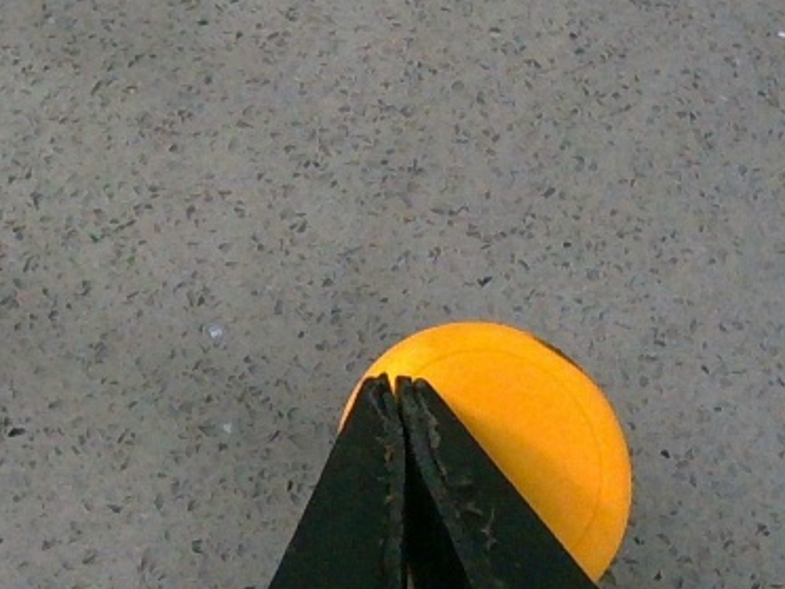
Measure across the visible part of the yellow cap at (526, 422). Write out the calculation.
Actual size ≈ 3.4 cm
Opposite edges: (419, 331), (629, 511)
Apparent size = √((629 - 419)² + (511 - 331)²) = 277 px
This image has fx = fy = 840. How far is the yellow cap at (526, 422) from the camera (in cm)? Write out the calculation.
Distance = focal length × actual size / apparent size = 840 × 3.4 / 277 = 10.3 cm
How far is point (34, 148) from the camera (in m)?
0.209
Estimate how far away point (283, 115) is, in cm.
21.9
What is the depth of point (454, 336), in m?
0.113
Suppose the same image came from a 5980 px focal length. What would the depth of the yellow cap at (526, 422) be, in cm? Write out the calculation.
Distance = focal length × actual size / apparent size = 5980 × 3.4 / 277 = 73.4 cm
